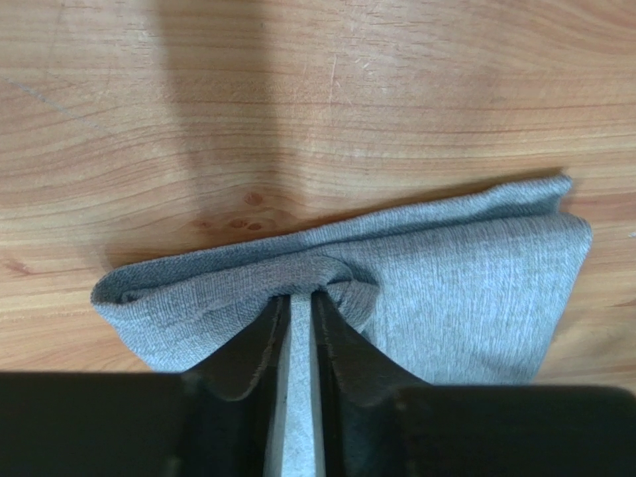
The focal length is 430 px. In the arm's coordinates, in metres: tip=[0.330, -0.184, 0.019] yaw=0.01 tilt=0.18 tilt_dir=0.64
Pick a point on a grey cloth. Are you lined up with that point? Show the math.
Grey cloth: pixel (445, 273)
Going straight down, the gripper lands at: (297, 276)
Gap right in the picture ≈ 0.049 m
Gap up in the picture ≈ 0.009 m
Picture right, in the arm's axes = (cos(yaw), sin(yaw)) = (cos(0.01), sin(0.01)) = (1.000, 0.010)
Picture up, in the arm's axes = (-sin(yaw), cos(yaw)) = (-0.010, 1.000)
Move = gap right × picture right + gap up × picture up = 0.049 × (1.000, 0.010) + 0.009 × (-0.010, 1.000) = (0.049, 0.009) m
Goal = tip + move = (0.330, -0.184) + (0.049, 0.009) = (0.379, -0.175) m
Distance to move = √(0.049² + 0.009²) = 0.050 m
Lined up (within 0.02 m)? 0.050 ≥ 0.02, so no
